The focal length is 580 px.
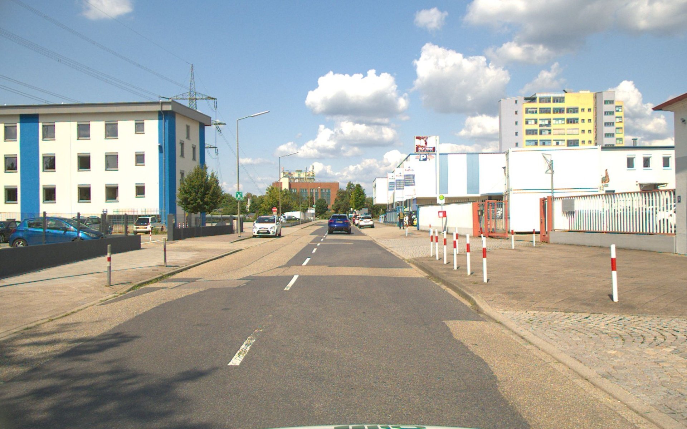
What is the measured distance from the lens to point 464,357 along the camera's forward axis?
668cm

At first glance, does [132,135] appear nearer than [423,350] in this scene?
No

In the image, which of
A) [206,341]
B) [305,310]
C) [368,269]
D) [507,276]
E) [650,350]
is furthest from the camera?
[368,269]

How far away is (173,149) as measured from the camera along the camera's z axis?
193 ft

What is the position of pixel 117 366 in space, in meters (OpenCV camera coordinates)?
(-2.53, 1.62, 6.31)

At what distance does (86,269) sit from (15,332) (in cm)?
914

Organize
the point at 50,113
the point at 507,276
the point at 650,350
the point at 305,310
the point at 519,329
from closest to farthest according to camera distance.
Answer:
the point at 650,350 → the point at 519,329 → the point at 305,310 → the point at 507,276 → the point at 50,113

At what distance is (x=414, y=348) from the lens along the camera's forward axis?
7116 millimetres

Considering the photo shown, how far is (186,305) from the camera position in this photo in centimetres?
1074

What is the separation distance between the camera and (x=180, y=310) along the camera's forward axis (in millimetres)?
10057

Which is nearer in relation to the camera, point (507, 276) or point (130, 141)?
point (507, 276)

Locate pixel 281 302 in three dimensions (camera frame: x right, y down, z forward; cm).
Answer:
(-128, 165, 1099)

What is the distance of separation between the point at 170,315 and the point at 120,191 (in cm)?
5223

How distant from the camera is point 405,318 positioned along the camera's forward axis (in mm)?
9257

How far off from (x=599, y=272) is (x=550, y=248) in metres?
9.57

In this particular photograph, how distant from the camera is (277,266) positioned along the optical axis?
756 inches

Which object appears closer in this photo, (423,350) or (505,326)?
(423,350)

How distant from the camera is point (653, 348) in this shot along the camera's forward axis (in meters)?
6.79

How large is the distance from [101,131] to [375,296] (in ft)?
176

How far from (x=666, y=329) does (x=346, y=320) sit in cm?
446

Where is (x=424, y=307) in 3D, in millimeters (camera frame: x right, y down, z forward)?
(1358, 1649, 10370)

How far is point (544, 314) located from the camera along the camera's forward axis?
932cm

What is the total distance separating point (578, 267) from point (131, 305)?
11241 mm
